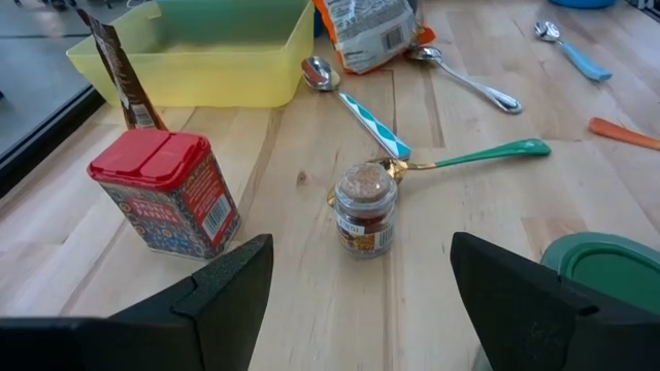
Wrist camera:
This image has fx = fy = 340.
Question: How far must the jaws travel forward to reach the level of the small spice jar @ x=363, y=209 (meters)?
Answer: 0.087m

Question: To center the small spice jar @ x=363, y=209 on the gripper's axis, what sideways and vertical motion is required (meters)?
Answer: 0.008m right; 0.025m down

